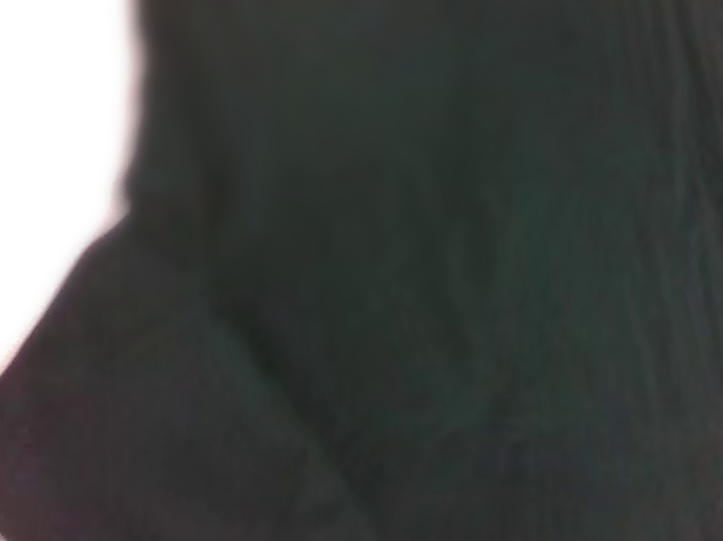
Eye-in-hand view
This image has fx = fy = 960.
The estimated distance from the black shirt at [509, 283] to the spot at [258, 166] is 104 mm.
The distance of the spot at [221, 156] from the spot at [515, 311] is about 119 mm.
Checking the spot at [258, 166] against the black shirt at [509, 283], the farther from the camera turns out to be the black shirt at [509, 283].
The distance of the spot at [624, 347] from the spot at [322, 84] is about 153 mm.
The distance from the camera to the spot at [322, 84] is 310 mm.
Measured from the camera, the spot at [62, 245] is 239 mm away.
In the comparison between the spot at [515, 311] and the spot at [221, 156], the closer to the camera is the spot at [221, 156].
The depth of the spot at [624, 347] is 364 mm.
